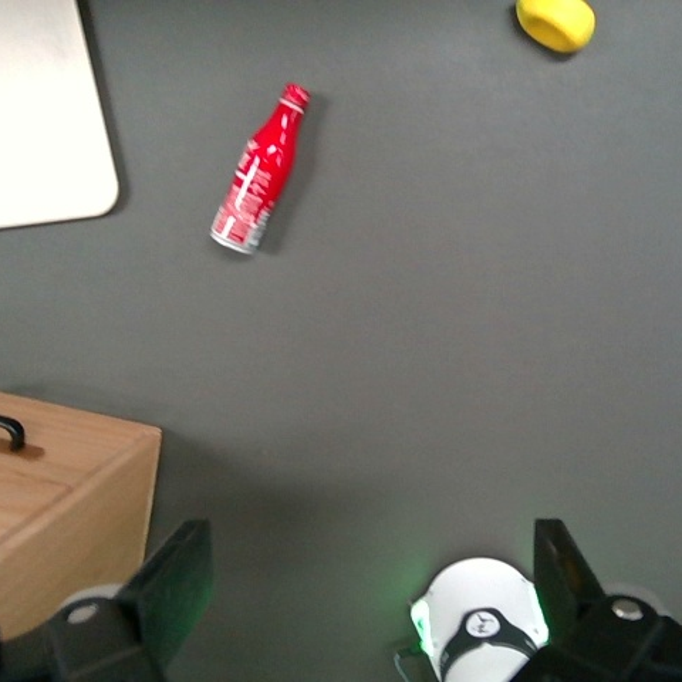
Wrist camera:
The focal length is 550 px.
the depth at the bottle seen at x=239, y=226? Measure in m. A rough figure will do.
0.60 metres

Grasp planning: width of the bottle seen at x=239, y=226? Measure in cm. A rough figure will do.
5 centimetres

